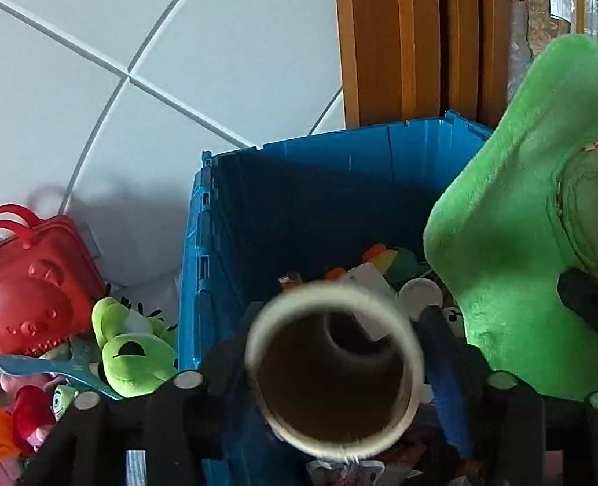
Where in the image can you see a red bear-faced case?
(25,287)

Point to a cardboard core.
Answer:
(334, 371)

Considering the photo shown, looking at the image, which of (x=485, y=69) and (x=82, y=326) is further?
(x=485, y=69)

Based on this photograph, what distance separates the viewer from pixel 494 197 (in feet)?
0.403

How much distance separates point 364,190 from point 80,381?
534 millimetres

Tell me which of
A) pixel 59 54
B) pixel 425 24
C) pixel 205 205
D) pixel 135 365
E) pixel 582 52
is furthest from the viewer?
pixel 425 24

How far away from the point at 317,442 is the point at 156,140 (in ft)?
2.174

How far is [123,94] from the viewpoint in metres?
0.564

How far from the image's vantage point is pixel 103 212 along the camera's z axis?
64.9 centimetres

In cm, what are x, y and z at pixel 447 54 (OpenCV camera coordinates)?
(33.2, -43.5, 68.4)

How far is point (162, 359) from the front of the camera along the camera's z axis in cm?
45.9

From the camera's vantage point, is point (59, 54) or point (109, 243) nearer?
point (59, 54)

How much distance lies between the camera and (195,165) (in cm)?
69.8

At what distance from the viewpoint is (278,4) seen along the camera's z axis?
1.962ft

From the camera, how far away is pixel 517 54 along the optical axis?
758 mm

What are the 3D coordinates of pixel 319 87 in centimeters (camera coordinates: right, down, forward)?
(4.0, -34.1, 73.1)

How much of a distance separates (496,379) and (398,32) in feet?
2.419

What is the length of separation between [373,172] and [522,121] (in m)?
0.441

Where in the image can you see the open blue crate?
(285, 201)

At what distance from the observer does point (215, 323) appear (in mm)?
221
